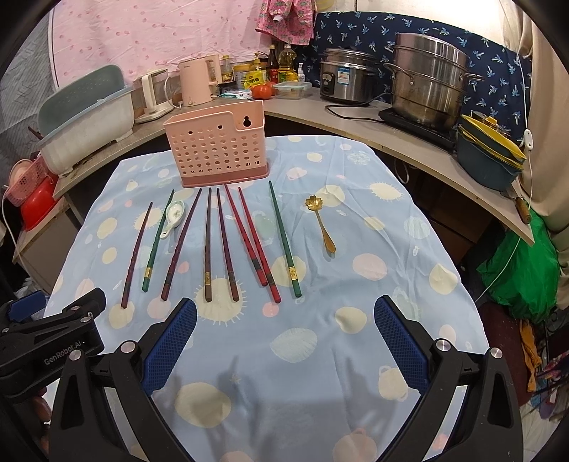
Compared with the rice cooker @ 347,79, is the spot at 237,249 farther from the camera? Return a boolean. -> false
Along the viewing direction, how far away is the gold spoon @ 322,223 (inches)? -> 12.9in.
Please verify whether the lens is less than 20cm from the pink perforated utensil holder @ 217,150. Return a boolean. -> false
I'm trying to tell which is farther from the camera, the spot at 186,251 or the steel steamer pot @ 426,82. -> Farther: the steel steamer pot @ 426,82
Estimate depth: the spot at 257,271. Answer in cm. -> The depth is 27.5cm.
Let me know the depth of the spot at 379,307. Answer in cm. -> It's 10.3cm away.
